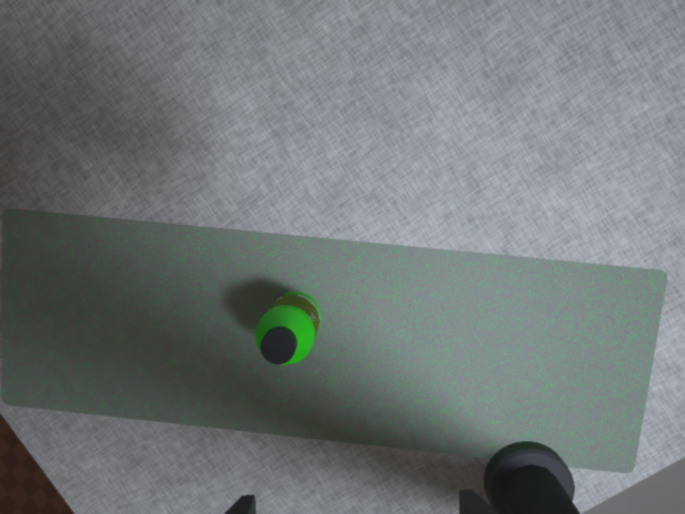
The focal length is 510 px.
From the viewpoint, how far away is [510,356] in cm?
53.4

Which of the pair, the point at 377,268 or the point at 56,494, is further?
the point at 56,494

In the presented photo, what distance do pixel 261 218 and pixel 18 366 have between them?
320mm

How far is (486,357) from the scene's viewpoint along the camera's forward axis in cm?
53.5

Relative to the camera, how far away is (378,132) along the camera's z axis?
0.513 meters

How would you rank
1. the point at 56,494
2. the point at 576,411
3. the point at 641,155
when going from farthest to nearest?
the point at 56,494 → the point at 576,411 → the point at 641,155

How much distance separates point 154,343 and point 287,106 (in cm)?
28.9

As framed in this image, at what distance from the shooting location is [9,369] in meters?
0.565

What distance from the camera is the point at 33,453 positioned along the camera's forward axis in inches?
22.67

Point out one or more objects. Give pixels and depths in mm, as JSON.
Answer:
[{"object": "bottle", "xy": [288, 328], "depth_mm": 443}]

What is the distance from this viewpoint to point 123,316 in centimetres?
55.0

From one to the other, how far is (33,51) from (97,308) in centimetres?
27.2

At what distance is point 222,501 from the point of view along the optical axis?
571mm

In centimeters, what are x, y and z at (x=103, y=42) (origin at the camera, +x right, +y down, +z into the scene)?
(-24.2, -21.7, 51.6)

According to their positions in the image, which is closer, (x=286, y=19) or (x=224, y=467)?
(x=286, y=19)

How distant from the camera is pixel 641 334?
0.524 metres

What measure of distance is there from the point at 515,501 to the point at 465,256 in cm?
24.2

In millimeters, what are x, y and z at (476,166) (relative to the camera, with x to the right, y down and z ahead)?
(135, -91, 512)
